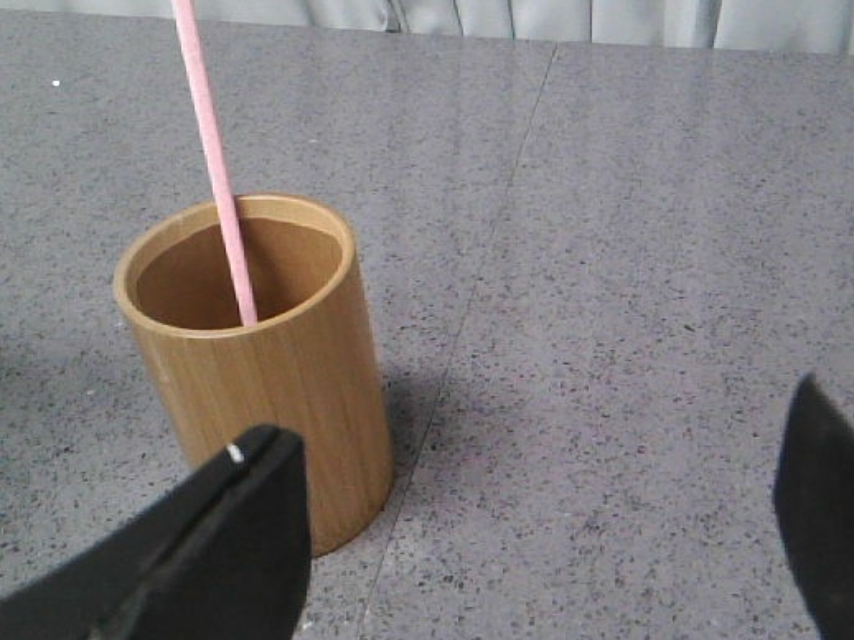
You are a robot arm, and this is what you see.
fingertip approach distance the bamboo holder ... 0.143 m.
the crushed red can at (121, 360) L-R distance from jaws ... Not found.
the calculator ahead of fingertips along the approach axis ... Not visible.
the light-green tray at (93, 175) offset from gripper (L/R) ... Not in view.
